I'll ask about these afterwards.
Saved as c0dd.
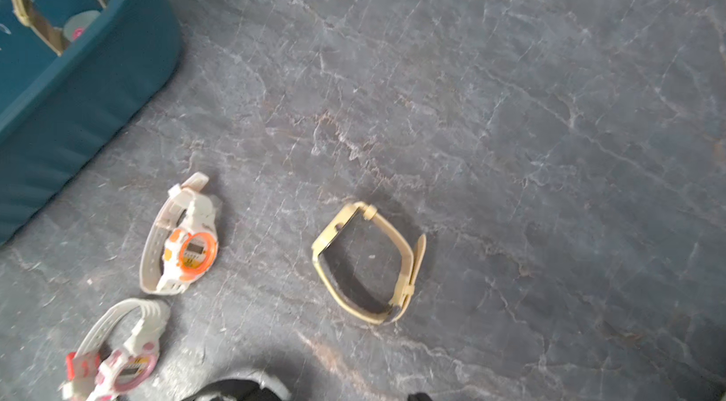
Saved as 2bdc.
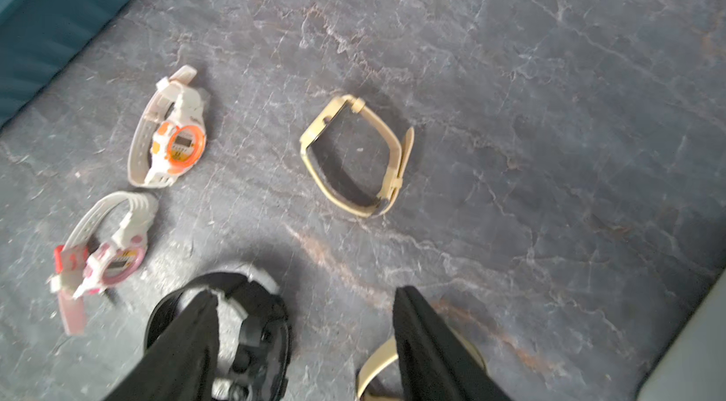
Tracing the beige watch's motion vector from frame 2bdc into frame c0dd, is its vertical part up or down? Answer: down
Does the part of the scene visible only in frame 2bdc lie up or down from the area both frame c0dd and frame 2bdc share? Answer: down
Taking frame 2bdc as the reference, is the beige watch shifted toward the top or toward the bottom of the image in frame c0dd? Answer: toward the bottom
